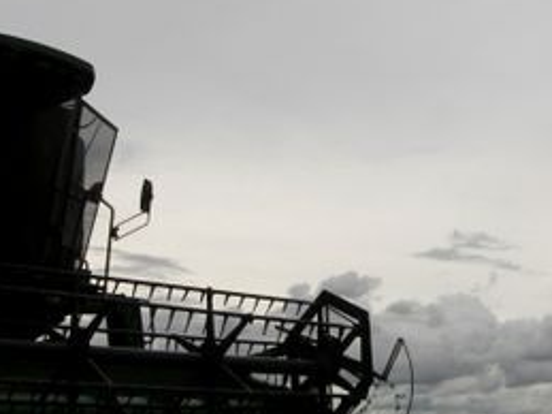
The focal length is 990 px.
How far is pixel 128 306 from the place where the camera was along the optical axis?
6891mm

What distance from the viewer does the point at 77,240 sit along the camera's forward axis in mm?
8687

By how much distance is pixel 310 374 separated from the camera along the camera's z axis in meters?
8.06

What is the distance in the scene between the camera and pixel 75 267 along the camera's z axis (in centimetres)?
862
